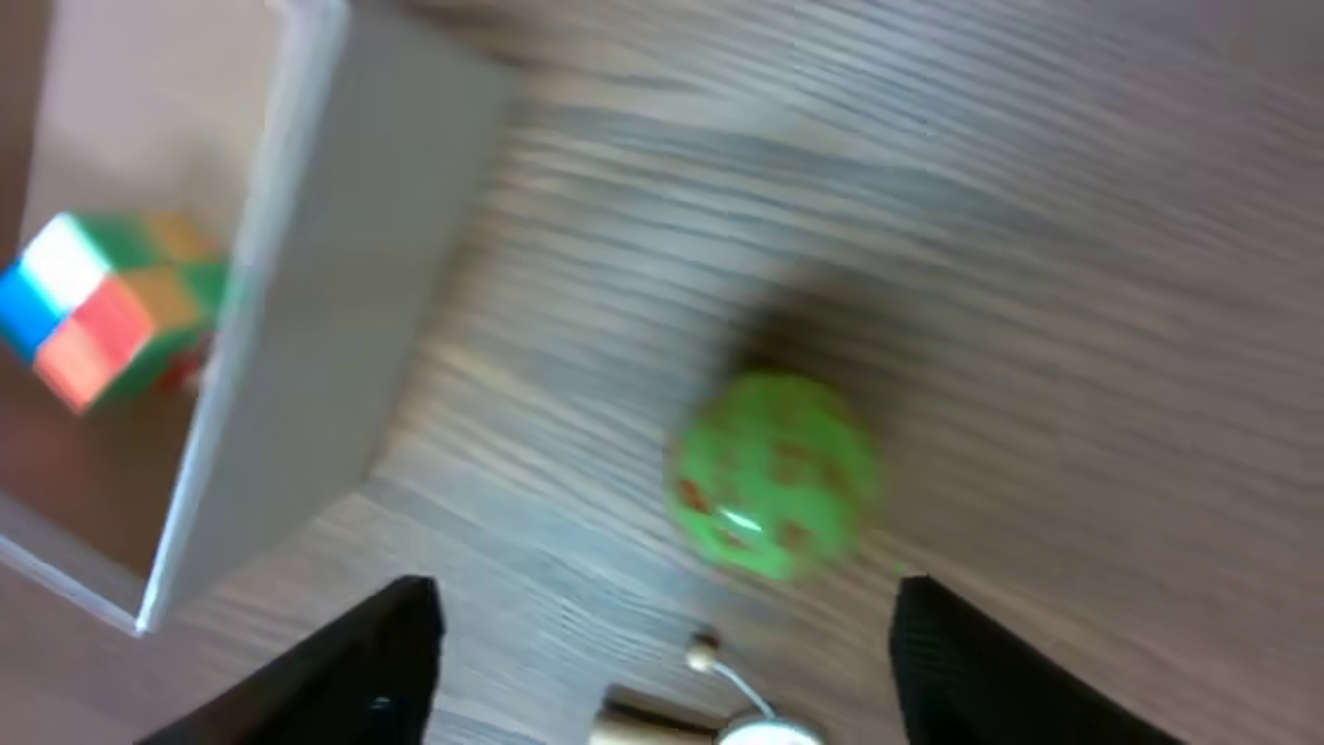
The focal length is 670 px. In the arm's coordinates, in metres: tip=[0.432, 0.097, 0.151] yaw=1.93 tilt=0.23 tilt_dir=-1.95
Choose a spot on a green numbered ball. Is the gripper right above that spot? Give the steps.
Green numbered ball: at (778, 479)
Spot straight below the gripper: (724, 383)
Offset right in the picture ≈ 0.017 m
Offset up in the picture ≈ -0.019 m
Picture right, in the arm's axes = (cos(yaw), sin(yaw)) = (cos(1.93), sin(1.93)) = (-0.352, 0.936)
Picture up, in the arm's axes = (-sin(yaw), cos(yaw)) = (-0.936, -0.352)
Move = offset right × picture right + offset up × picture up = 0.017 × (-0.352, 0.936) + (-0.019) × (-0.936, -0.352) = (0.012, 0.023) m
Target = tip + move = (0.432, 0.097) + (0.012, 0.023) = (0.444, 0.120) m
Length of the move = √(0.012² + 0.023²) = 0.026 m
Lined up (within 0.02 m)? 0.026 ≥ 0.02, so no
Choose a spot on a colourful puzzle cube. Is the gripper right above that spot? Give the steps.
Colourful puzzle cube: at (112, 288)
Spot straight below the gripper: (724, 383)
Offset right in the picture ≈ -0.209 m
Offset up in the picture ≈ 0.025 m
Picture right, in the arm's axes = (cos(yaw), sin(yaw)) = (cos(1.93), sin(1.93)) = (-0.352, 0.936)
Picture up, in the arm's axes = (-sin(yaw), cos(yaw)) = (-0.936, -0.352)
Move = offset right × picture right + offset up × picture up = -0.209 × (-0.352, 0.936) + 0.025 × (-0.936, -0.352) = (0.050, -0.204) m
Target = tip + move = (0.432, 0.097) + (0.050, -0.204) = (0.482, -0.107) m
Length of the move = √(0.050² + (-0.204)²) = 0.210 m
Lined up (within 0.02 m)? 0.210 ≥ 0.02, so no
